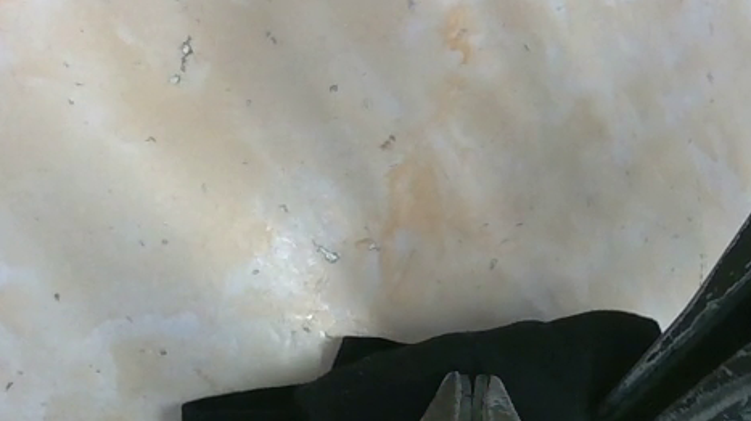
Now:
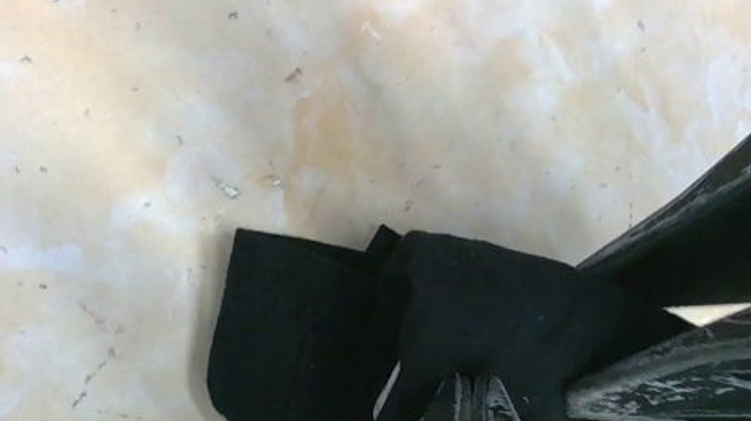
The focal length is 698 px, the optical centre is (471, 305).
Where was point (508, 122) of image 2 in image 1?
[586, 179]
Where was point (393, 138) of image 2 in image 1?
[478, 199]
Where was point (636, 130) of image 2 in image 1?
[706, 181]
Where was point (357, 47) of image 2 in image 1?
[446, 112]
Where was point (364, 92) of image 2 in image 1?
[452, 155]
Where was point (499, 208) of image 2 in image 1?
[577, 262]
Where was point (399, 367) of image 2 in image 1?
moved
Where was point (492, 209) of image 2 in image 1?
[571, 264]
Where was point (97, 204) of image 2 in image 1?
[211, 273]
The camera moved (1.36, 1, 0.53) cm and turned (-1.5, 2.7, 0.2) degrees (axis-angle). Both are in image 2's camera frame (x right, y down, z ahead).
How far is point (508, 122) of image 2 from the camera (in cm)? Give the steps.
In image 1: (586, 179)
Lens distortion: small
Corrected for the turn = (586, 179) rotated by (1.5, -2.7, -0.2) degrees = (552, 161)
Shift in x = 552 − 508 = 44 px
Pixels from centre = 552 − 471 = 81 px
Depth = (focal length × move right − pixels from centre × move ahead) ÷ shift = (698 × 1.36 − 81 × 0.53) ÷ 44 = (949.28 − 42.93) ÷ 44 = 906.35 ÷ 44 = 20.6 cm
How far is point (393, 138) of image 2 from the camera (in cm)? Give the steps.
In image 1: (478, 199)
Lens distortion: small
Corrected for the turn = (478, 199) rotated by (1.5, -2.7, -0.2) degrees = (445, 180)
Shift in x = 445 − 393 = 52 px
Pixels from centre = 445 − 471 = -26 px
Depth = (focal length × move right − pixels from centre × move ahead) ÷ shift = (698 × 1.36 − (-26) × 0.53) ÷ 52 = (949.28 − (-13.78)) ÷ 52 = 963.06 ÷ 52 = 18.5 cm
